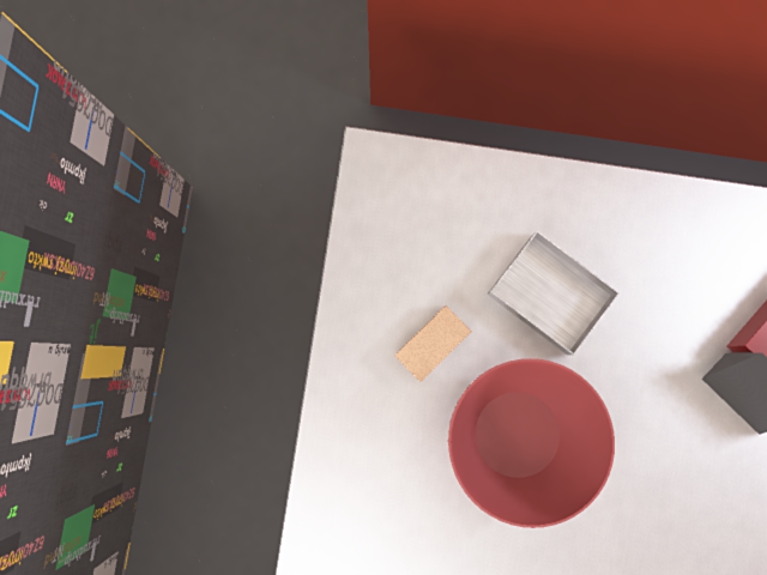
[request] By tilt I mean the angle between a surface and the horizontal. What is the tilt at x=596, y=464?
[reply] Approx. 73 deg.
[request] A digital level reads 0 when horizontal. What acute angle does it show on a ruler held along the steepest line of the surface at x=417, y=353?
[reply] Approx. 0 deg.
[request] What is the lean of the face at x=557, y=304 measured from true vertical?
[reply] Approx. 90 deg.
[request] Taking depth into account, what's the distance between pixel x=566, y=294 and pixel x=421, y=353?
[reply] Approx. 20.3 cm.
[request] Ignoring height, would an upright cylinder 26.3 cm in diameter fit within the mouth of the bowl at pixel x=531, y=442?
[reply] No.
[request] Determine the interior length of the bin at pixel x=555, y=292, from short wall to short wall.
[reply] Approx. 12.5 cm.
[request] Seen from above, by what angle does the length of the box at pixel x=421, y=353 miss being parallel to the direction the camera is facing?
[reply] Approx. 42 deg.
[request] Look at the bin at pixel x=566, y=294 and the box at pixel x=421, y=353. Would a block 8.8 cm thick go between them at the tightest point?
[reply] No.
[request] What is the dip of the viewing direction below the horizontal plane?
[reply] Approx. 84 deg.
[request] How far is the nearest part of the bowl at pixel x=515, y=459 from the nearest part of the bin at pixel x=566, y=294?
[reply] Approx. 3.8 cm.
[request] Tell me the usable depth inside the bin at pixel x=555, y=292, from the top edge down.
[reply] Approx. 2.9 cm.
